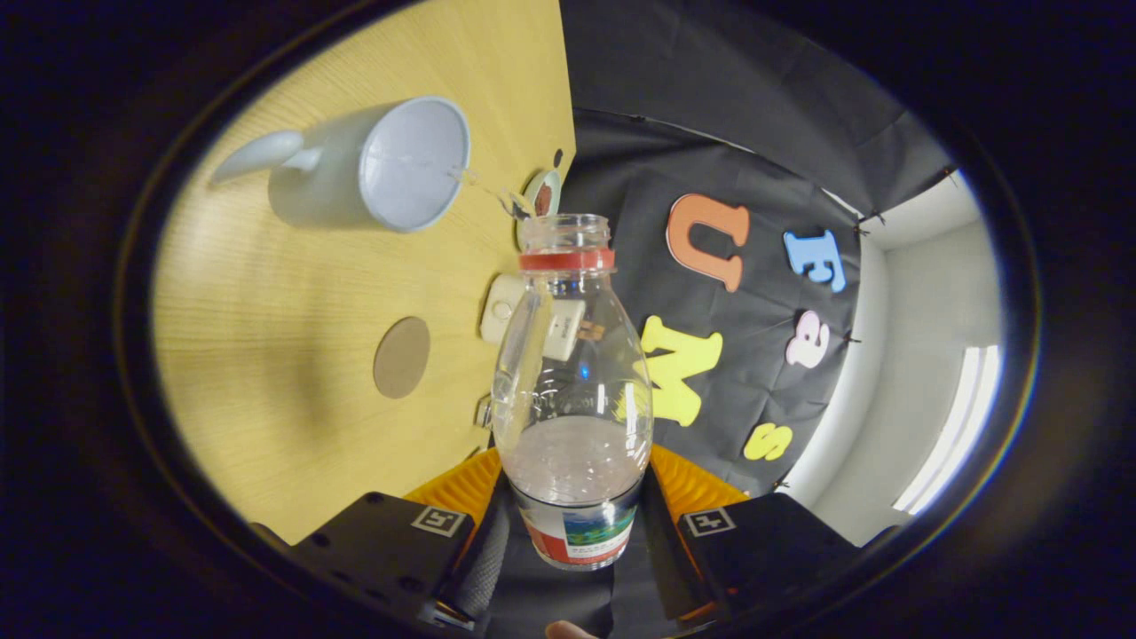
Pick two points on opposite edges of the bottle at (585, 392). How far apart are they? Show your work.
True span ~ 5.8 cm
Edges: (491, 392), (650, 392)
Span in pixels = 650 - 491 = 159 px
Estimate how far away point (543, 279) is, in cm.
9.4
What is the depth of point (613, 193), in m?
0.814
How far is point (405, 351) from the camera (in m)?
0.343
